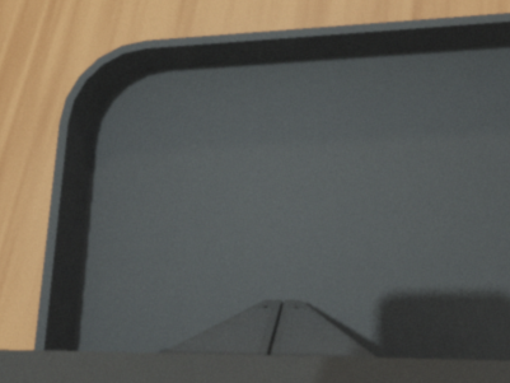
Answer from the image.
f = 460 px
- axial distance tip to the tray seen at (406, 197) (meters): 0.019
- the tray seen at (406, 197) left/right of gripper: right
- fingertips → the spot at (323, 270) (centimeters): 1.9
